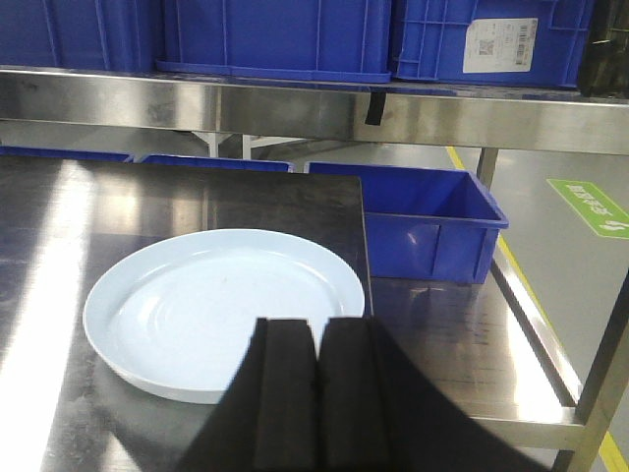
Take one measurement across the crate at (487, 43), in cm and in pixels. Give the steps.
True size ≈ 27.6 cm
Endpoints: (392, 43), (585, 43)
Size in the image = 585 − 392 = 193 px
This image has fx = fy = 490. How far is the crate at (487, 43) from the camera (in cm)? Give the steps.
Depth = focal length × true size ÷ size in the image = 490 × 27.6 ÷ 193 = 70.1 cm
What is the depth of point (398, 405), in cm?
8.3
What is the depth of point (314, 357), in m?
0.100
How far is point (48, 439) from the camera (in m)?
0.255
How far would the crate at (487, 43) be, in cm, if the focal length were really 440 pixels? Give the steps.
Depth = focal length × true size ÷ size in the image = 440 × 27.6 ÷ 193 = 62.9 cm
